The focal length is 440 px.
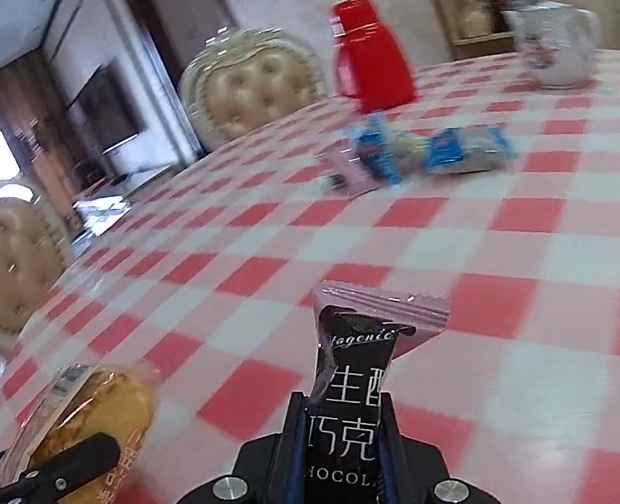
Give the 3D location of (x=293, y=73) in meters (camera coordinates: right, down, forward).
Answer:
(-0.070, -0.667, 1.525)

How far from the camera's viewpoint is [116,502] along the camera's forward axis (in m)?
0.211

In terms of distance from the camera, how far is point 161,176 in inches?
128.57

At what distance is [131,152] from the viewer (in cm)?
379.9

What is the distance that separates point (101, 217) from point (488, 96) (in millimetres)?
3804

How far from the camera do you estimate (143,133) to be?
336.7 centimetres

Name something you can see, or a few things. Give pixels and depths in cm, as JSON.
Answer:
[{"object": "dark chocolate wrapper", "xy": [349, 389], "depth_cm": 10.6}]

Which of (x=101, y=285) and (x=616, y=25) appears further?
(x=616, y=25)

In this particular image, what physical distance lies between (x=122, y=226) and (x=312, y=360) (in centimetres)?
66.2

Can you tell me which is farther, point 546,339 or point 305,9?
point 305,9

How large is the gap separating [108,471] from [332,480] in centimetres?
14.2

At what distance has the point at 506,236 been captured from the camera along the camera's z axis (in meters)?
0.301

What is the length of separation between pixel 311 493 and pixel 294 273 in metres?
0.281

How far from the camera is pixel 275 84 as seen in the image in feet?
4.945

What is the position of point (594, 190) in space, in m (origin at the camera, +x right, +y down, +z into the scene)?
(0.238, -0.059, 0.309)

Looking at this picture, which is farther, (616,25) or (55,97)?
(55,97)

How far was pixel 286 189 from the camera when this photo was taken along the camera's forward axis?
58.2 cm

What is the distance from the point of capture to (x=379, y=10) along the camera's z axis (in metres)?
1.378
